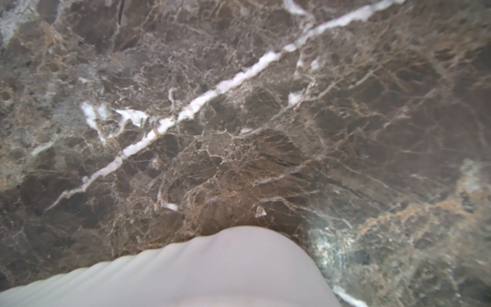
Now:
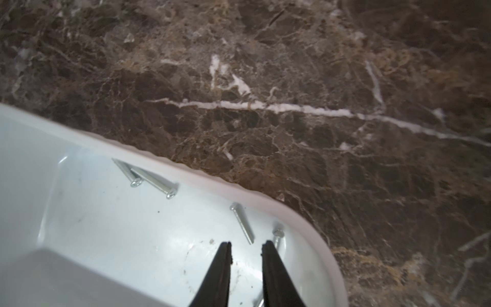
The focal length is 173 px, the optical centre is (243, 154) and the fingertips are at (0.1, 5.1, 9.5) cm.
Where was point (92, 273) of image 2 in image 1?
out of view
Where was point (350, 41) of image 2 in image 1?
out of view
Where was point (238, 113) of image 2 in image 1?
[151, 150]
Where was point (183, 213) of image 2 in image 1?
out of view
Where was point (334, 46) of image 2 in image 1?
out of view
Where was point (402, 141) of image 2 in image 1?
[358, 40]
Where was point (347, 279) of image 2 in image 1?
[399, 253]
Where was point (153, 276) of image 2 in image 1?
out of view
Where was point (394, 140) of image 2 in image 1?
[348, 47]
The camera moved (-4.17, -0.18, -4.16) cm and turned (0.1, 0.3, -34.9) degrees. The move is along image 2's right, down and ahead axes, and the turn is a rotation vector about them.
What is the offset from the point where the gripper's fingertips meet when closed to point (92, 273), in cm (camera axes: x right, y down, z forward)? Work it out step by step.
Match in image 1: out of view, so can't triangulate
Depth by eye ~ 15.7 cm
Right of the camera ~ -13.8 cm
Down from the camera ~ 10.1 cm
Offset = (right, down, depth) - fingertips = (-13.8, 10.1, 15.7) - (0.1, 5.1, 9.5) = (-13.9, 5.0, 6.2) cm
If I closed now, would that point be between the fingertips? no
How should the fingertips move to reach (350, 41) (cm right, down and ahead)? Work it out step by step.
Match in image 1: out of view, so can't triangulate
Depth by eye ~ 13.8 cm
Right of the camera ~ 8.6 cm
Down from the camera ~ -8.4 cm
Offset = (right, down, depth) - fingertips = (8.6, -8.4, 13.8) - (0.1, 5.1, 9.5) = (8.5, -13.5, 4.3) cm
If I closed now, would that point be between the fingertips? no
